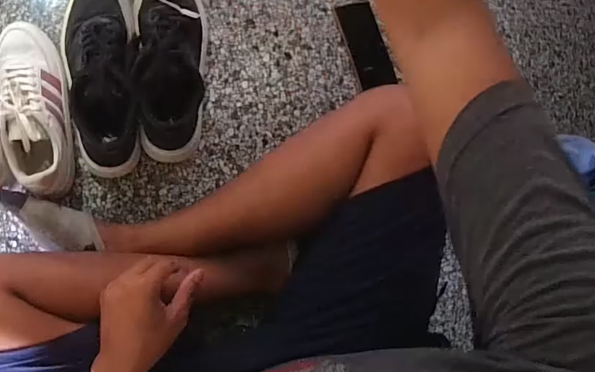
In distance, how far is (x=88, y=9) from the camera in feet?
1.77

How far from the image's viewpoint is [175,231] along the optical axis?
0.56 m

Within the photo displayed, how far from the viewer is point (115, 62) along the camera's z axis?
52.3 cm

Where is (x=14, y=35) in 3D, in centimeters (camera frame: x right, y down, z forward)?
(-40.4, -21.1, 52.3)

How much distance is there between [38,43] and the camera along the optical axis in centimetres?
53.9

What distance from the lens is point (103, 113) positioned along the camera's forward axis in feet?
1.73

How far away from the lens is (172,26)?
1.859 feet

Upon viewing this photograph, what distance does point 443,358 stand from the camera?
26.4 centimetres

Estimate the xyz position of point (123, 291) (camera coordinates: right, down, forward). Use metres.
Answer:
(-0.171, 0.112, 0.423)

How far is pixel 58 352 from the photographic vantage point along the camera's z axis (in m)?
0.40

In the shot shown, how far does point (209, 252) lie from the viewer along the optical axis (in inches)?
21.96
